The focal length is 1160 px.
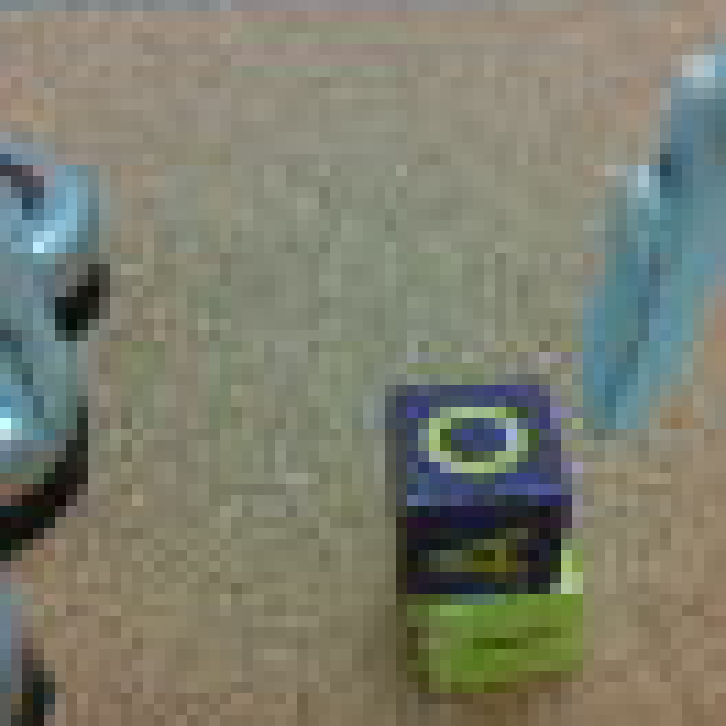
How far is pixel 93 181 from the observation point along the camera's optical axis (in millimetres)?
423

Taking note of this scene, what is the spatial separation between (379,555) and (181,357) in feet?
0.316

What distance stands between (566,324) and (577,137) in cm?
10.4

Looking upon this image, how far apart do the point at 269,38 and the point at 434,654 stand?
313 millimetres

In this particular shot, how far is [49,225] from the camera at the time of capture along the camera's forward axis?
34.4 centimetres

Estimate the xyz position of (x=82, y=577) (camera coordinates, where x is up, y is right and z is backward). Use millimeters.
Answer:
(-56, -73, -301)

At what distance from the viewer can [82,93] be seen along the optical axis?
465mm

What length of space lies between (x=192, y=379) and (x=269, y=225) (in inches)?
3.04

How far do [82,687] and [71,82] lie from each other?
276mm

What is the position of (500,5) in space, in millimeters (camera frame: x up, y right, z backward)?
(157, 60, -511)

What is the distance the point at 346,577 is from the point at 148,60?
271 millimetres

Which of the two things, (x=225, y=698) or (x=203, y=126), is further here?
(x=203, y=126)

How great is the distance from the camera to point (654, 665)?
0.923ft

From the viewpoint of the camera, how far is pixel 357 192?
1.368 feet

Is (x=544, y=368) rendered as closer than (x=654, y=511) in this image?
No

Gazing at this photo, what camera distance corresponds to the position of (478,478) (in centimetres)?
23.7

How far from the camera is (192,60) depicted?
0.482 m

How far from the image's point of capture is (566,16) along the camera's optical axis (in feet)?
1.650

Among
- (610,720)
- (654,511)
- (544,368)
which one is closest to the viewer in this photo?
(610,720)

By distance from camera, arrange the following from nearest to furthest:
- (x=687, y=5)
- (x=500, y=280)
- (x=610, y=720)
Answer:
1. (x=610, y=720)
2. (x=500, y=280)
3. (x=687, y=5)

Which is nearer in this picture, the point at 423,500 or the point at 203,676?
the point at 423,500

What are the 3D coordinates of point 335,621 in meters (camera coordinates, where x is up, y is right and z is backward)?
(-0.065, -0.007, -0.291)

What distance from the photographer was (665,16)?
50.2 cm
